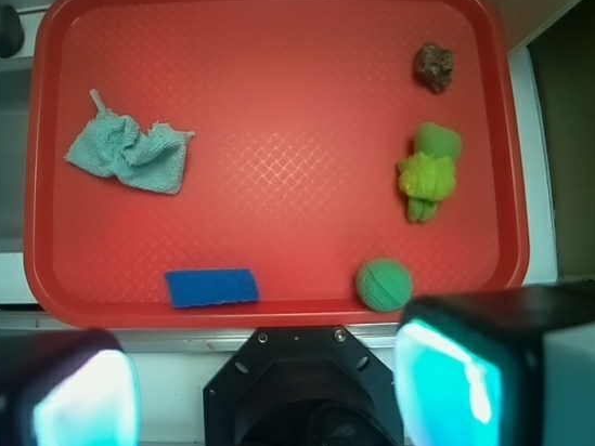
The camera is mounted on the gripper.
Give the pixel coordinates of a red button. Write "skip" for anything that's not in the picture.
skip
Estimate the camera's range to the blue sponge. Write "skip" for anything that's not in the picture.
Around 27.7 cm
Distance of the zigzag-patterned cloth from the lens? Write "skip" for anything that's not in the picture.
skip
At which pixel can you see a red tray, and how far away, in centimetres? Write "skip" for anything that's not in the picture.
(x=266, y=2), 31.9 cm
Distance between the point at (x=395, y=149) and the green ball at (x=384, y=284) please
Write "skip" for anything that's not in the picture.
Around 12.1 cm
